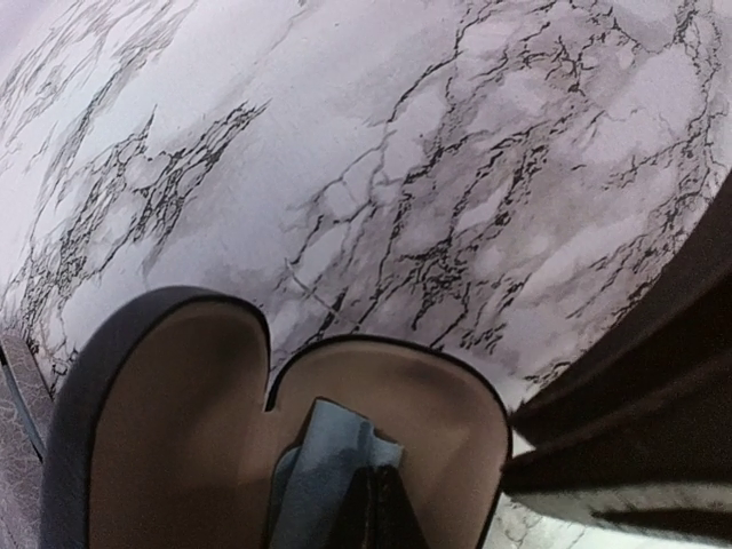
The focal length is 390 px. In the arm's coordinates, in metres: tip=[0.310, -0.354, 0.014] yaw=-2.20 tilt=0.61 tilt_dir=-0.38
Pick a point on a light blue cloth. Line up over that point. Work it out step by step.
Light blue cloth: at (313, 475)
Going straight down, the gripper lands at: (380, 476)
Error right in the image ≈ -0.013 m
Error up in the image ≈ 0.006 m
Image right, in the arm's axes = (cos(yaw), sin(yaw)) = (cos(-2.20), sin(-2.20)) = (-0.589, -0.808)
Image up, in the arm's axes = (-sin(yaw), cos(yaw)) = (0.808, -0.589)
Move = error right × image right + error up × image up = -0.013 × (-0.589, -0.808) + 0.006 × (0.808, -0.589) = (0.013, 0.007) m
Goal = tip + move = (0.310, -0.354) + (0.013, 0.007) = (0.323, -0.347) m
Distance to move = √(0.013² + 0.007²) = 0.015 m
Lined up before the move (within 0.02 m)? 0.015 < 0.02, so yes
